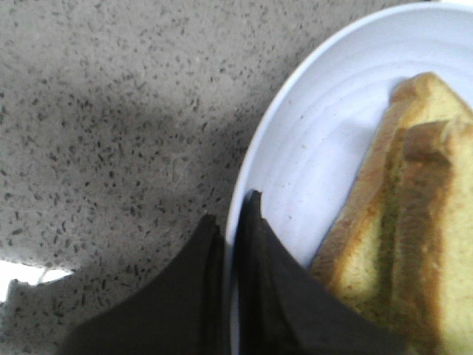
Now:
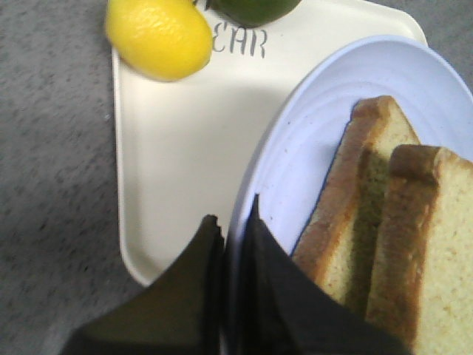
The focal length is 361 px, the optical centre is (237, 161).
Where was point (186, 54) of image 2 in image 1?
out of view
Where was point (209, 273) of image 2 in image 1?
on the gripper
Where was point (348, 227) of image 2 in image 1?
moved
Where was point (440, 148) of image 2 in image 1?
moved
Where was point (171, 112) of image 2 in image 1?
out of view
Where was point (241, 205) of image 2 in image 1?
moved
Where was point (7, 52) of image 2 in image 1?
out of view
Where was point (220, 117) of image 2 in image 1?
out of view
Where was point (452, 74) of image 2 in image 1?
out of view
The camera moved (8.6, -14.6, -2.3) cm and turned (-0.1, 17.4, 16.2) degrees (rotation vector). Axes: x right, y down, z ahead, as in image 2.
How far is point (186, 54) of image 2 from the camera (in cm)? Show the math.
Same point in image 1: out of view, so can't triangulate
Depth by eye ≈ 25.2 cm
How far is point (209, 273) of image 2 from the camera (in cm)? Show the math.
Same point in image 1: it moves with the camera, so can't triangulate
Depth by eye ≈ 9.0 cm
